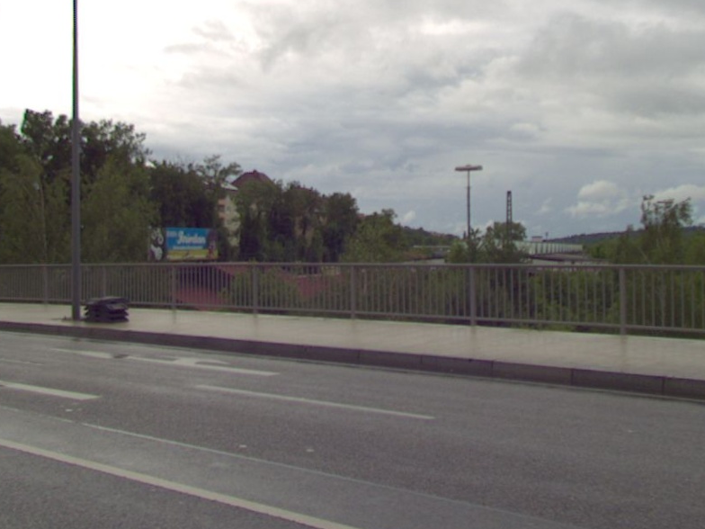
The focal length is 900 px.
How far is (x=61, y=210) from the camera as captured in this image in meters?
36.7

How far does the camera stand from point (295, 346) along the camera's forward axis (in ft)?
42.1

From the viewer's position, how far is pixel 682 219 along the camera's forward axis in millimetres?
43213

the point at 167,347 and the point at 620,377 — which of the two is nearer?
the point at 620,377

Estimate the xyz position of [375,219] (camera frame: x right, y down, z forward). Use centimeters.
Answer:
(68, -134, 2770)

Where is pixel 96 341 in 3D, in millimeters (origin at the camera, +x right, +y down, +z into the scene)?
(-4525, 1311, 15655)

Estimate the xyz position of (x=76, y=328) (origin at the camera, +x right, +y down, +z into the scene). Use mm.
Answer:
(-5017, 1139, 16130)

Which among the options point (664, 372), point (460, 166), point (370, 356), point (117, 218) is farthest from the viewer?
point (460, 166)

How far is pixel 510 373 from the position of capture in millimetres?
10644

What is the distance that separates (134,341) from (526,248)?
2304 inches

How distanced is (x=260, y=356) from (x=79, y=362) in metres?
2.60

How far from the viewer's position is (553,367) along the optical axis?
10.4m

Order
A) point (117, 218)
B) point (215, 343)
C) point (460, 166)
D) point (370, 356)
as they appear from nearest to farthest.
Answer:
point (370, 356)
point (215, 343)
point (117, 218)
point (460, 166)

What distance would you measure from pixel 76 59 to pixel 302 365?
910cm

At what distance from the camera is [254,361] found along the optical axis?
38.6ft

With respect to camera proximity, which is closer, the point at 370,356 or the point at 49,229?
the point at 370,356

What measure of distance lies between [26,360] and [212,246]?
49504mm

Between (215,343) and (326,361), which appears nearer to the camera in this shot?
(326,361)

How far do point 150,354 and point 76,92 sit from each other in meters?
6.83

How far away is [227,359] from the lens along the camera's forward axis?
12.1 meters

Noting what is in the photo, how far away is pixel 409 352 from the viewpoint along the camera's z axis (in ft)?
38.2

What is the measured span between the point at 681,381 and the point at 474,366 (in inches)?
95.7

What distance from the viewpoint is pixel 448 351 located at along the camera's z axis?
11541 mm
